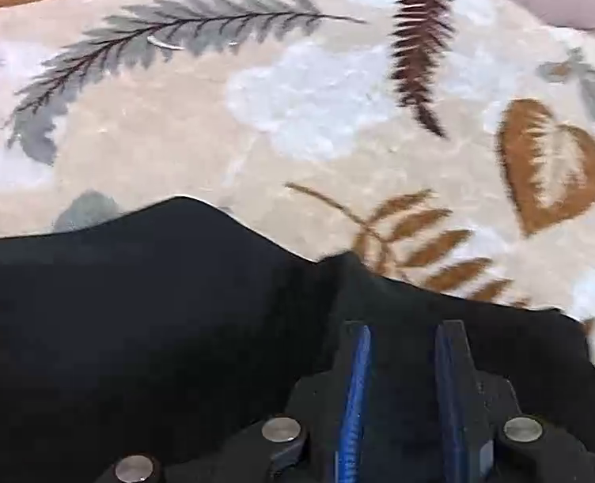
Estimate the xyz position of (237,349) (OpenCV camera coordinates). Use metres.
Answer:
(-0.023, 0.040, 0.179)

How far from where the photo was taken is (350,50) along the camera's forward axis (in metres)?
0.317

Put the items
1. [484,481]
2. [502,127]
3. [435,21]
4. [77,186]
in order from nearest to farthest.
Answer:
[484,481], [77,186], [502,127], [435,21]

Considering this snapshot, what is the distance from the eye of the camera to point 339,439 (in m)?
0.085

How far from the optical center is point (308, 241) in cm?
22.9

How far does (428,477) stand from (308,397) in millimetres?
87

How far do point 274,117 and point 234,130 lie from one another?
0.027m

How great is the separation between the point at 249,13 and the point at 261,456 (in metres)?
0.298

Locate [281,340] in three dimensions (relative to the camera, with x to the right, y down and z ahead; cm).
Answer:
(-0.7, 3.7, 18.4)

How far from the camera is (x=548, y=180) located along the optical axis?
314mm

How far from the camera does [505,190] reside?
293 mm

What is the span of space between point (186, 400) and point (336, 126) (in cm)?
17.5

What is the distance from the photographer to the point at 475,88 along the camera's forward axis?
346 millimetres

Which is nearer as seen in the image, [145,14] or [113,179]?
[113,179]

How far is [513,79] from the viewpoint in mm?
375

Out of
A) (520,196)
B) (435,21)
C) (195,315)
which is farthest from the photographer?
(435,21)

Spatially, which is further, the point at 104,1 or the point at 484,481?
the point at 104,1

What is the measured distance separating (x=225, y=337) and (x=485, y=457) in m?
0.121

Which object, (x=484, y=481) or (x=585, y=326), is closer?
(x=484, y=481)

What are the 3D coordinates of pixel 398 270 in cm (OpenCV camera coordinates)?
(4.9, 1.5, 23.7)

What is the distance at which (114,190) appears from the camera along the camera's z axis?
0.691 feet

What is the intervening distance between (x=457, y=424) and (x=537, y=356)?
14.4cm

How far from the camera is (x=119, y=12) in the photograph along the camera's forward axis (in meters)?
0.267
